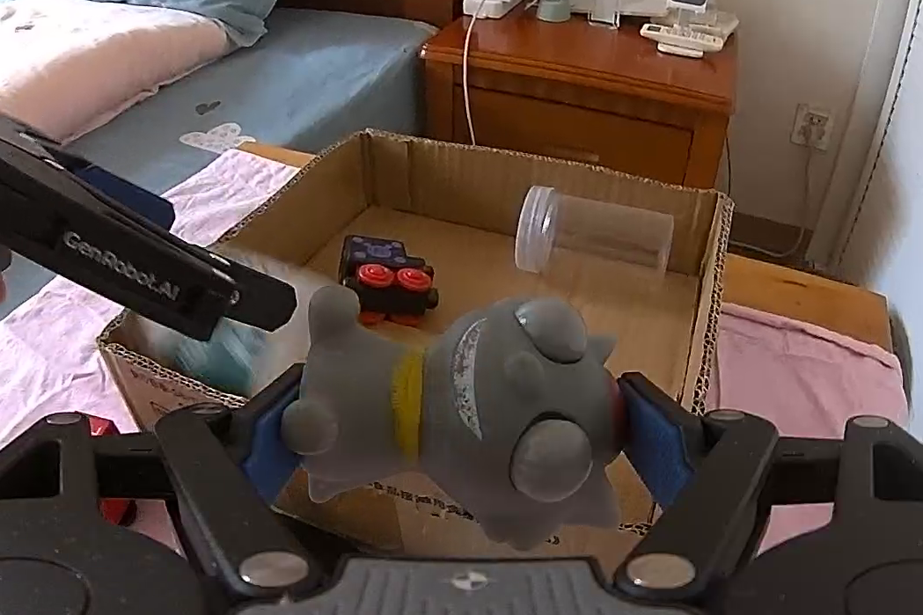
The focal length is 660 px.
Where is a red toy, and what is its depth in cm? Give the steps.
Position in the image: (395, 289)
Opposite edges: (340, 279), (432, 281)
Span in the image = √((432 − 340)² + (281 − 279)²) = 92 px
Physical span ≈ 5.0 cm
Distance = focal length × physical span ÷ span in the image = 660 × 5.0 ÷ 92 = 35.9 cm
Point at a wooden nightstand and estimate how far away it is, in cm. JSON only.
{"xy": [576, 91], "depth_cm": 91.5}
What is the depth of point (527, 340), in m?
0.115
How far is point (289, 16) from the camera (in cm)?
114.2
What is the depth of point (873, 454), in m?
0.077
